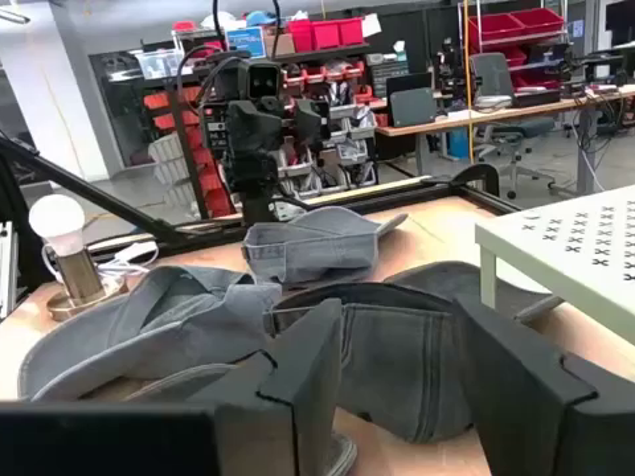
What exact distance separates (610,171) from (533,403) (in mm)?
4170

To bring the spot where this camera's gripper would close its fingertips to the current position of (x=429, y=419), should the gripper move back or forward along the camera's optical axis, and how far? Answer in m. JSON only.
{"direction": "forward", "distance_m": 0.166}

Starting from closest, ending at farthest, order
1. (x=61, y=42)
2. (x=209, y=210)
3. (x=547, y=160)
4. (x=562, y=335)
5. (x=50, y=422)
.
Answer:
(x=50, y=422) < (x=562, y=335) < (x=209, y=210) < (x=547, y=160) < (x=61, y=42)

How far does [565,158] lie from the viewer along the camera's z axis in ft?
13.247

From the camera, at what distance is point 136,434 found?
0.120ft

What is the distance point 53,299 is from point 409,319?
1.840 feet

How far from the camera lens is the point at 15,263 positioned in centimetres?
70.0

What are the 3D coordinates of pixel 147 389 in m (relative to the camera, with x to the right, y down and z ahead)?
(-0.126, 0.114, 0.329)

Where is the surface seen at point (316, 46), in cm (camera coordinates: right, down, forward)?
(0.2, -113.2, 253.7)

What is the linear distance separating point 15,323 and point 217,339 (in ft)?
1.287

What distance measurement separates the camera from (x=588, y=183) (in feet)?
10.021

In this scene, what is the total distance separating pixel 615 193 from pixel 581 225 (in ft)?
0.176

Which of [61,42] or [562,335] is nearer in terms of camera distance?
[562,335]

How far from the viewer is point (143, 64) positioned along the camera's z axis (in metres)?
3.260

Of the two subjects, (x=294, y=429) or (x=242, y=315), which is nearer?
(x=294, y=429)

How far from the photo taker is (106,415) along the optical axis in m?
0.036

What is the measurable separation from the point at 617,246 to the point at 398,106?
2.633 m

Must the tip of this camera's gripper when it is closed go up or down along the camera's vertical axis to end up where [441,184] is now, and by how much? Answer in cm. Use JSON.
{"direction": "up", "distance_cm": 12.5}

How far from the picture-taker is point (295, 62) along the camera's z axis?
2.516 m

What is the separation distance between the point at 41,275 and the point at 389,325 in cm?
68.6

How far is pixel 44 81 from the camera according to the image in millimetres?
5041

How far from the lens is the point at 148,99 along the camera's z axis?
3195mm

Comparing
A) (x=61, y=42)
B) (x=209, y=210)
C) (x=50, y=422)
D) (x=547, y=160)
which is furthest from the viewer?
(x=61, y=42)

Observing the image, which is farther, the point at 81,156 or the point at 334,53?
the point at 81,156

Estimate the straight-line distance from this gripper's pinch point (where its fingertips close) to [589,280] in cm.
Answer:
9.5

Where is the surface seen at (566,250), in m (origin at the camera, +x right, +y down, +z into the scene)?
(0.110, 0.006, 0.179)

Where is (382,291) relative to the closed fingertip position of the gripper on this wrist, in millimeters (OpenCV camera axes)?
(44, 32, 297)
